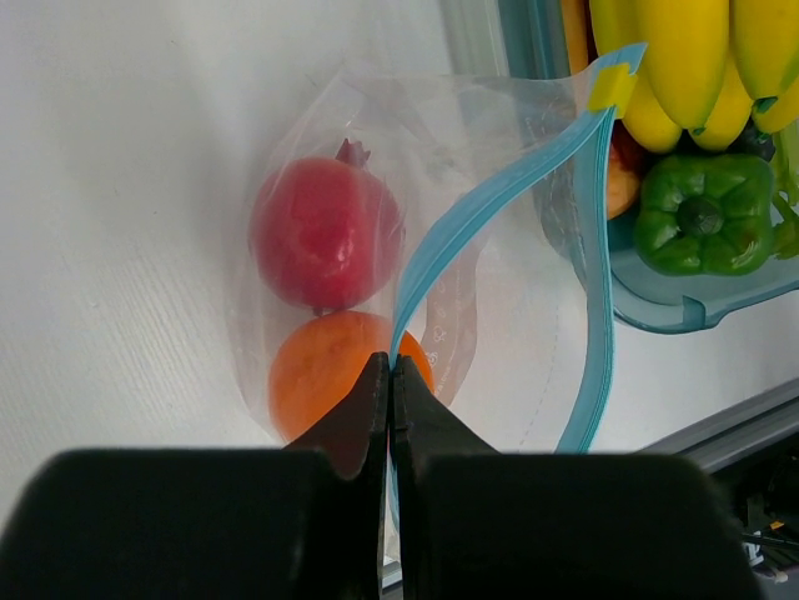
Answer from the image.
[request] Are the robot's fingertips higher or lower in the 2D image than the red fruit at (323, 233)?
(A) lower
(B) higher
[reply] A
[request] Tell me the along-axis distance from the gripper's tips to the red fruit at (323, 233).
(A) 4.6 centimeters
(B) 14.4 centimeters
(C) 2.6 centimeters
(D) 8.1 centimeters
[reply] D
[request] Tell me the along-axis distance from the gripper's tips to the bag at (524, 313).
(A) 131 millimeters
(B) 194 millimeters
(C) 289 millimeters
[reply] A
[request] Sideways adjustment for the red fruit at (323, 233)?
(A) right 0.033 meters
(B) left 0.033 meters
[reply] B
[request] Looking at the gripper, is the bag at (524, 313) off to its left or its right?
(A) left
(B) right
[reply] B
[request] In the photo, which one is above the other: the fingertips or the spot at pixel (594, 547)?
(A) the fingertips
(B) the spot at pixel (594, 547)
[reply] A
